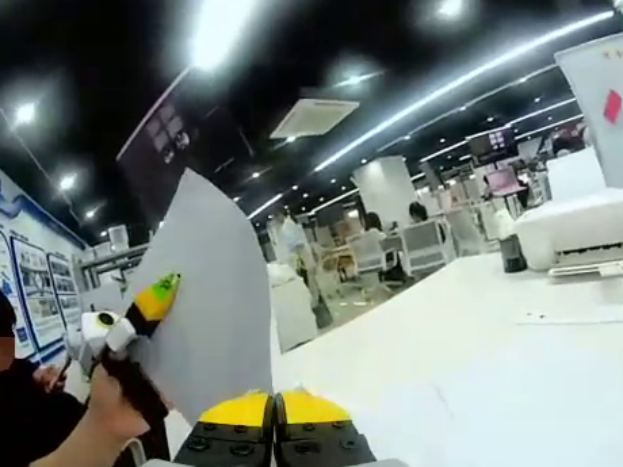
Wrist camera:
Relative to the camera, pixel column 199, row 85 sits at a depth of 68 cm.
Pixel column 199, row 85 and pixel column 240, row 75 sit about 213 cm from each other.
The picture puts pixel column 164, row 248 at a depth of 25 cm.
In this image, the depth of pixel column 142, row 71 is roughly 183 cm.
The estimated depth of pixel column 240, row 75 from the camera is 244 cm.
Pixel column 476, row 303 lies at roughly 56 cm from the camera.
